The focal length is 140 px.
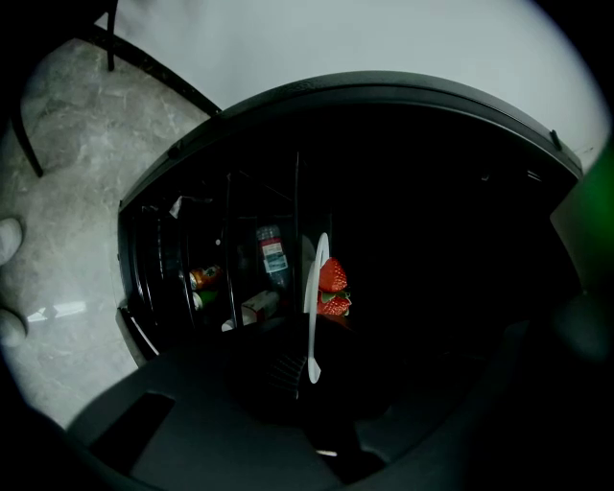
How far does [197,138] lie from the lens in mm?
99

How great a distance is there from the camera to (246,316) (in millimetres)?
296

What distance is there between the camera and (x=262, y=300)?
354 millimetres

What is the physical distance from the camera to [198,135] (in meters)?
0.10

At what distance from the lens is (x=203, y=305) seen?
1.176 ft

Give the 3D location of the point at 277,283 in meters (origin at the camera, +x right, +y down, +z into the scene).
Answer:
(-0.085, 0.110, 0.394)

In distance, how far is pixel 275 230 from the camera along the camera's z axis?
39.2cm

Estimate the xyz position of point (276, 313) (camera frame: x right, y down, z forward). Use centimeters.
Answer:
(-8.9, 19.8, 38.8)

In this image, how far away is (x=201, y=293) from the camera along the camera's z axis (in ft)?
1.21

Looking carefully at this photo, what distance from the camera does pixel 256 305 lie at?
0.33m

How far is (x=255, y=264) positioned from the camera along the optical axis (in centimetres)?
40.7

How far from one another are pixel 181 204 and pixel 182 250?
0.252ft

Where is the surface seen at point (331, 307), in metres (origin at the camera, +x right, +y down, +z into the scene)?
(0.023, 0.062, 0.135)
